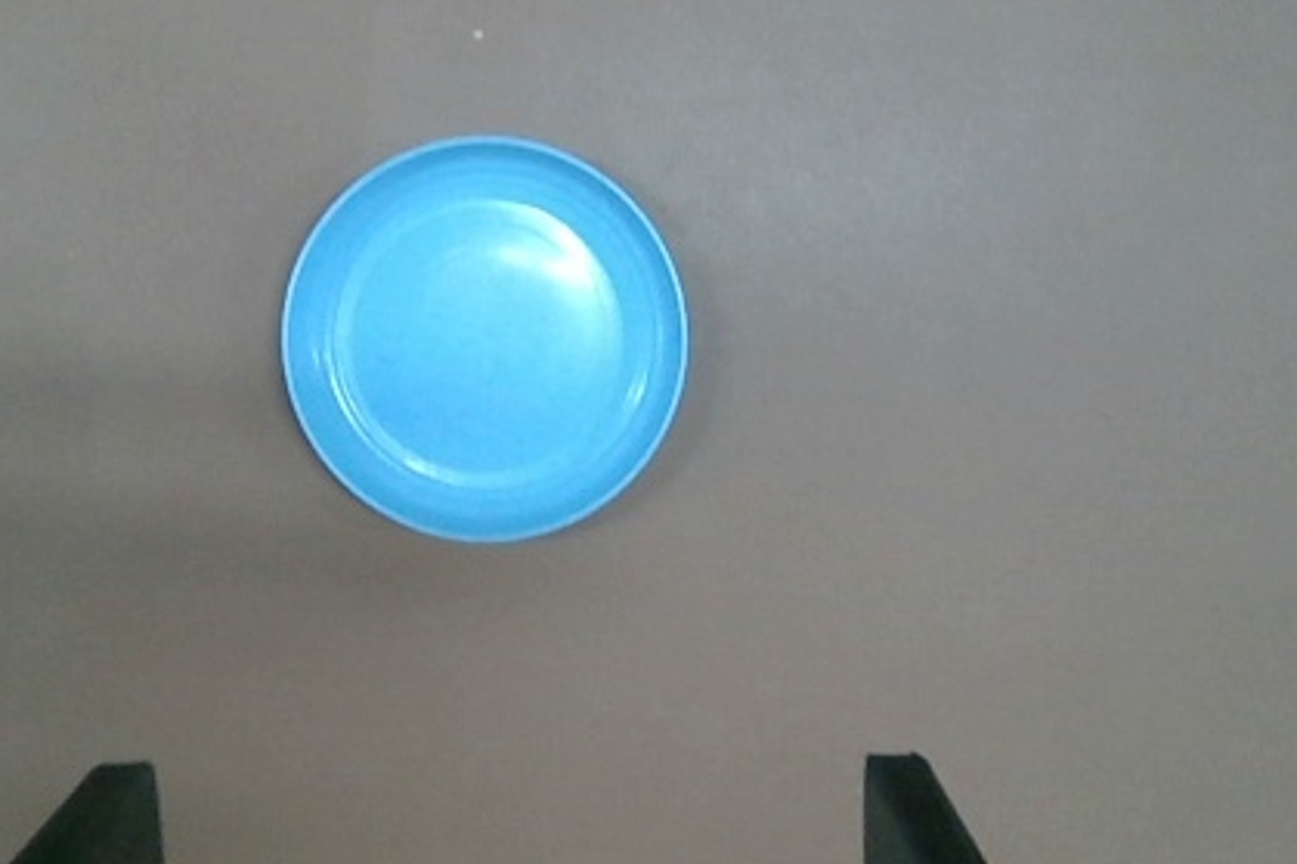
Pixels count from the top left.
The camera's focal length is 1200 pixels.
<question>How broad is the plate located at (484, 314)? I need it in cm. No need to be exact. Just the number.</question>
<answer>20</answer>
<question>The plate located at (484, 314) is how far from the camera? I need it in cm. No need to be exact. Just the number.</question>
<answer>60</answer>
